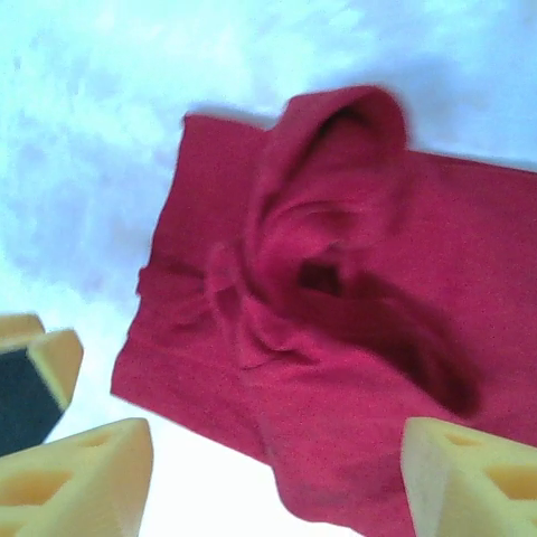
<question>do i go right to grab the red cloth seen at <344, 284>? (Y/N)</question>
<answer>Y</answer>
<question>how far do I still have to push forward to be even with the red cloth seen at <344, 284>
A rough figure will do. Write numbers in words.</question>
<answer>One hundred sixty-two millimetres</answer>
